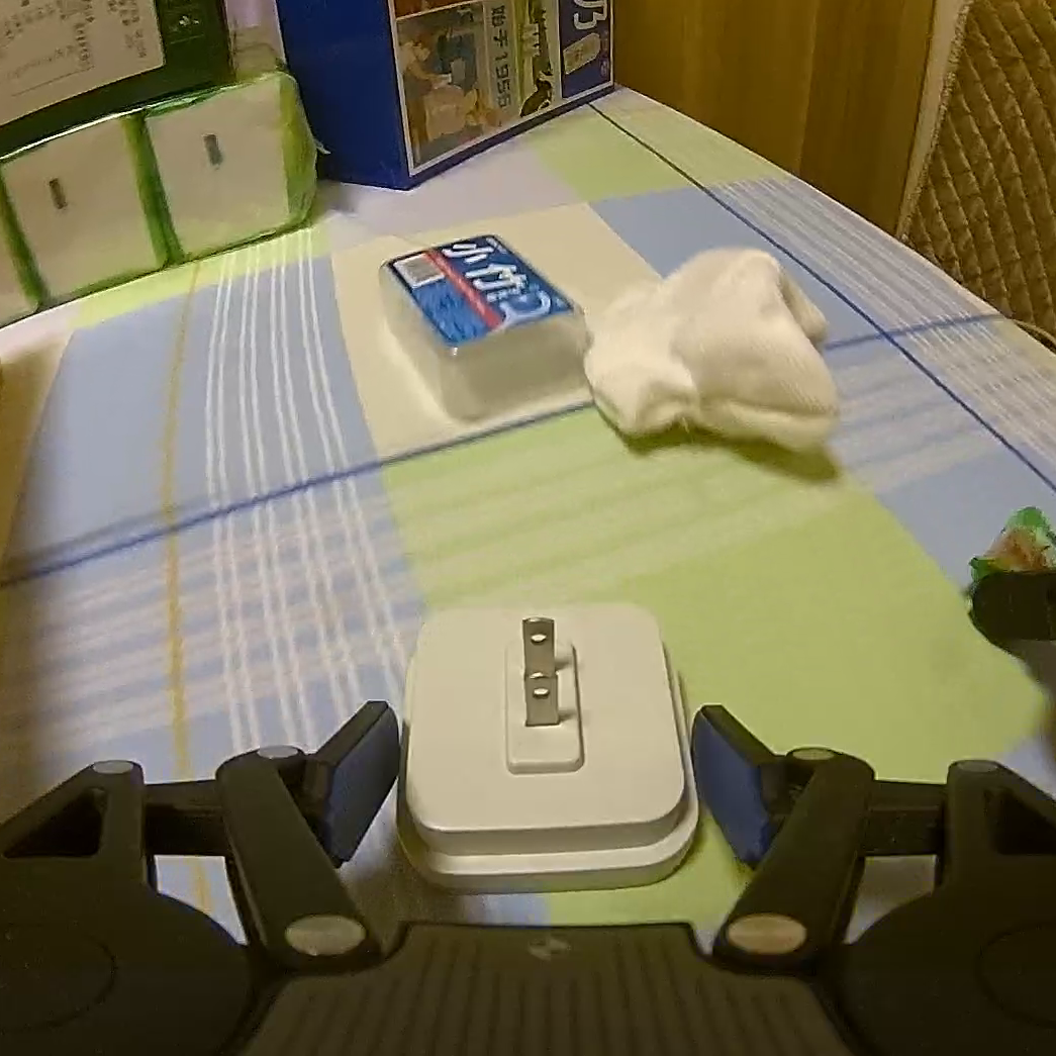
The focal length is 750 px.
How wide must the gripper open to fit around the white charger @ (547, 754)? Answer in m. Round it. Tell me briefly. -> About 0.05 m, judging by the image.
What's the range from the camera to the white charger @ (547, 754)? Answer in m. Round it. Tell me briefly. -> Estimated at 0.13 m.
Which has more distance from the camera: the white cloth @ (715, 349) or the cardboard box @ (441, 24)? Answer in a sentence. -> The cardboard box is further.
